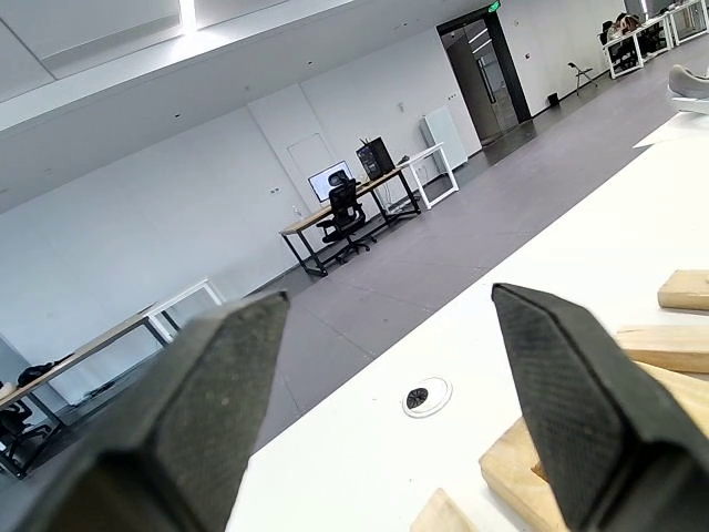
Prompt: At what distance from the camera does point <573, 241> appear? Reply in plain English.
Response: The range from the camera to point <573, 241> is 533 mm.

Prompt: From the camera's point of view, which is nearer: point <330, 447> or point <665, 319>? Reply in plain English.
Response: Looking at point <330, 447> and point <665, 319>, what sits nearer the lens is point <665, 319>.

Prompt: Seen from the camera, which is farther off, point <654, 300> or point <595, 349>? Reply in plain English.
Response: Of point <654, 300> and point <595, 349>, the more remote from the camera is point <654, 300>.

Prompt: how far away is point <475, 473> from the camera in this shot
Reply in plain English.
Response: Looking through the camera, point <475, 473> is about 277 mm away.

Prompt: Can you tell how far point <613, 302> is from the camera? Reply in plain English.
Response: Measured from the camera, point <613, 302> is 374 mm away.

